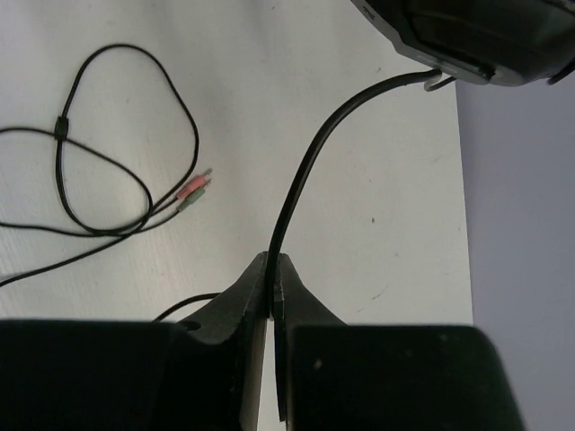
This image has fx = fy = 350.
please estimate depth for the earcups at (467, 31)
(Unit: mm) Around 148 millimeters.
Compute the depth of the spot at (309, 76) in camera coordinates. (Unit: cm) 42.0 centimeters.
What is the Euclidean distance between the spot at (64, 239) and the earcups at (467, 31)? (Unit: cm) Best guess: 32.8 centimeters.
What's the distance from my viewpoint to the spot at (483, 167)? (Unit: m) I'd estimate 0.567 meters.
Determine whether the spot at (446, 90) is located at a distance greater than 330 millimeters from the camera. yes
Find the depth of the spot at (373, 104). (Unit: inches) About 18.7 inches.
